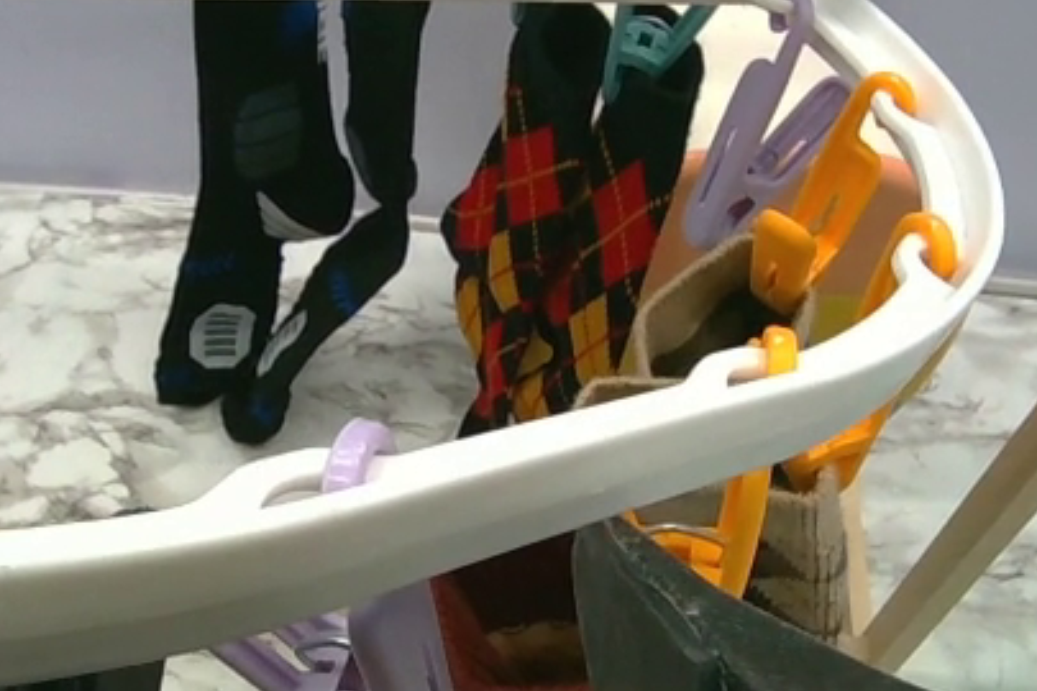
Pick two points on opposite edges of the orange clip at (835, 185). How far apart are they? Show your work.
Real span ≈ 6.3 cm
Opposite edges: (753, 293), (910, 88)
Apparent span = √((910 - 753)² + (293 - 88)²) = 258 px
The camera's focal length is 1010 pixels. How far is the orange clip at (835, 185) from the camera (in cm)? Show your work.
Distance = focal length · real span / apparent span = 1010 · 6.3 / 258 = 24.7 cm
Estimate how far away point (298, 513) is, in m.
0.088
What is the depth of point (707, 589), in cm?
10.7
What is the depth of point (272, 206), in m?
0.569
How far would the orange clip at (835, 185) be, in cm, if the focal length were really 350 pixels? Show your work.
Distance = focal length · real span / apparent span = 350 · 6.3 / 258 = 8.5 cm
